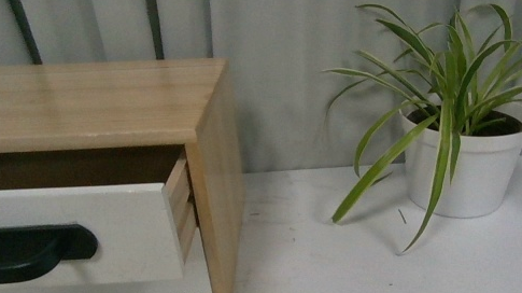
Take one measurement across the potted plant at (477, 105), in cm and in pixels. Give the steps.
True span ≈ 29.9 cm
Opposite edges: (477, 5), (479, 214)
Apparent span = √((479 - 477)² + (214 - 5)²) = 209 px
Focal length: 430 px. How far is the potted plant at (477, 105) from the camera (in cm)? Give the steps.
Distance = focal length × true span / apparent span = 430 × 29.9 / 209 = 61.5 cm
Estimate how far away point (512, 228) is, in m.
0.589
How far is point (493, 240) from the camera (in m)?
0.568
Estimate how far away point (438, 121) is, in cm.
57.6
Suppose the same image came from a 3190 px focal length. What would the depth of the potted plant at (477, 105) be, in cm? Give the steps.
Distance = focal length × true span / apparent span = 3190 × 29.9 / 209 = 456.4 cm
